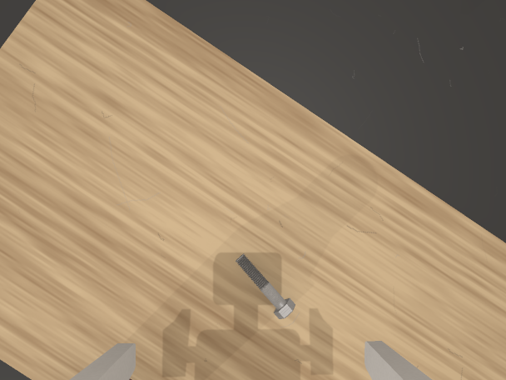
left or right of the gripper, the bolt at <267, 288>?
Right.

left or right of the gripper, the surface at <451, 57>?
Right.

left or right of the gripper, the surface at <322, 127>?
Right.

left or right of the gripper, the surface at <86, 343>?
Left.

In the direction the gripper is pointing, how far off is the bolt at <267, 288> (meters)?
The bolt at <267, 288>: 0.115 meters.

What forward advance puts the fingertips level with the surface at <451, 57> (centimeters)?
13.7 centimeters or so.

